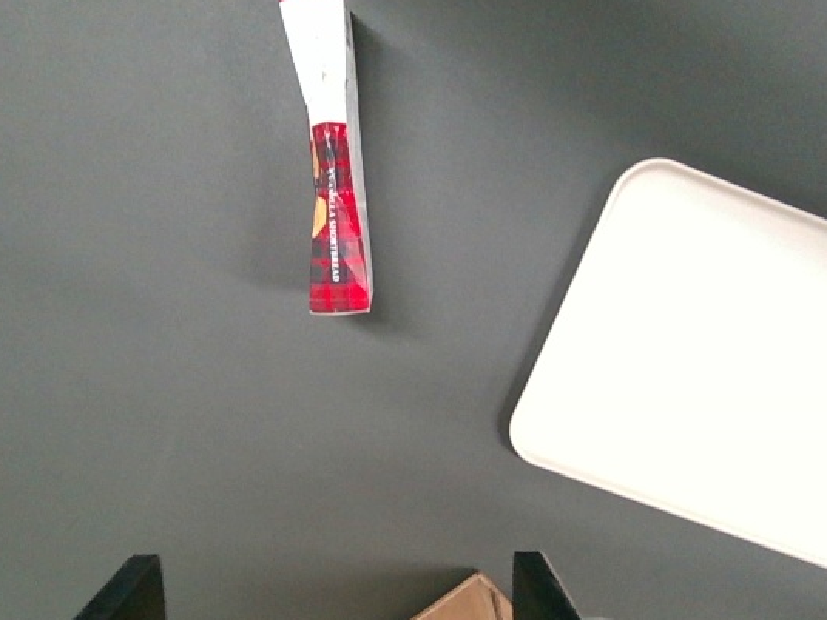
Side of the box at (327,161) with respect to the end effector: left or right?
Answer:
left
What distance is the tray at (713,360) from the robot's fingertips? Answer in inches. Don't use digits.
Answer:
seventeen inches
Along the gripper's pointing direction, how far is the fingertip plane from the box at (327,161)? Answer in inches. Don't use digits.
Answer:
nine inches
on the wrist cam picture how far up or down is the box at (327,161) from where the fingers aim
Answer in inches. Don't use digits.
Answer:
six inches up
